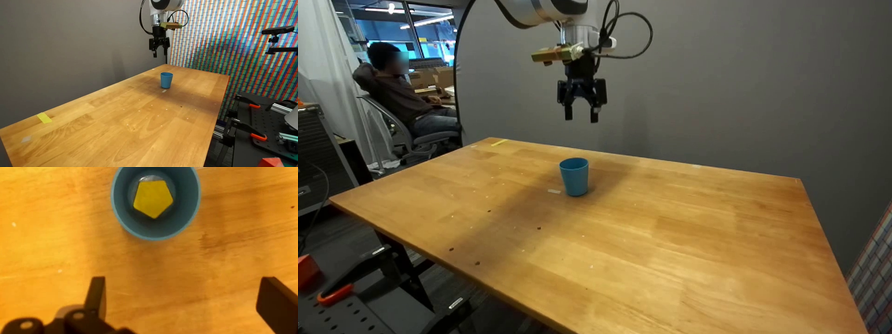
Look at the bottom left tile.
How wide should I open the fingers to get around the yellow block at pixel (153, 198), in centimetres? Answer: 4.1 cm
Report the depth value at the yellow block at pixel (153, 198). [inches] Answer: 12.6 in
